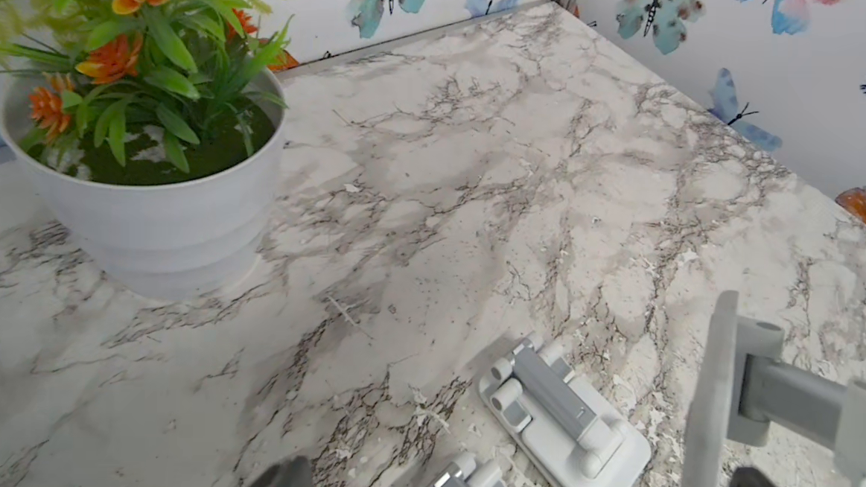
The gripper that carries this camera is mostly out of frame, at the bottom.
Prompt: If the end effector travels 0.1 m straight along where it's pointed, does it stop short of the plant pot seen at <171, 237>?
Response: Yep.

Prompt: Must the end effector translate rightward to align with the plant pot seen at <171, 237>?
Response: Nope.

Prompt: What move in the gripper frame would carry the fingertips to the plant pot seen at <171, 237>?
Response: Left: 0.177 m, then down: 0.047 m, then forward: 0.164 m.

